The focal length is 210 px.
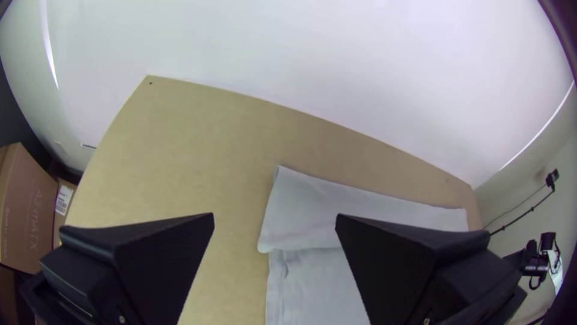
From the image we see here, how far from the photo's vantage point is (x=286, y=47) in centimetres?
32.1

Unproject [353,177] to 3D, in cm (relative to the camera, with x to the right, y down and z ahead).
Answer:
(14.9, 2.4, 37.7)

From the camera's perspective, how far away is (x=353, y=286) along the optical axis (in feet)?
0.861

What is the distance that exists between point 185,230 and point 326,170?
31.6 centimetres

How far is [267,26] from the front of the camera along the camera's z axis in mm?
289

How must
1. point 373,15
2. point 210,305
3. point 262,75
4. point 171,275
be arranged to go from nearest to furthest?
1. point 171,275
2. point 210,305
3. point 373,15
4. point 262,75

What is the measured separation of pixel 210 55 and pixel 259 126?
16.6cm

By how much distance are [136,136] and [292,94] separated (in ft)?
0.999

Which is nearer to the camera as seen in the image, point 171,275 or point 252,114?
point 171,275

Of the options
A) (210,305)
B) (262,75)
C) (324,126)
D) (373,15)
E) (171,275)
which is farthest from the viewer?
(324,126)

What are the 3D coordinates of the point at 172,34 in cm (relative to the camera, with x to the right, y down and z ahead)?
(-18.5, -23.7, 28.6)

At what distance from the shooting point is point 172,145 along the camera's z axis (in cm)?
29.3

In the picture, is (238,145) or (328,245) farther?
(238,145)

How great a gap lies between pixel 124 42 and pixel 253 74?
286mm

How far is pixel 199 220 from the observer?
0.288 feet

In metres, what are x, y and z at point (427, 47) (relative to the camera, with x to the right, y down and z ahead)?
(0.294, -0.228, 0.273)

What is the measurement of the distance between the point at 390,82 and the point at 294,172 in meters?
0.277

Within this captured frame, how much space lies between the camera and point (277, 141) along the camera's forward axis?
1.193 ft

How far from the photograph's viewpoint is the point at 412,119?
1.402 ft

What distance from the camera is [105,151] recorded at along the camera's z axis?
0.245m

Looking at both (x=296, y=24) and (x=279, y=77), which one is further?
(x=279, y=77)

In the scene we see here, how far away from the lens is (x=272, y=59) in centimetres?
34.3

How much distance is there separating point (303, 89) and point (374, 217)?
28.1 centimetres
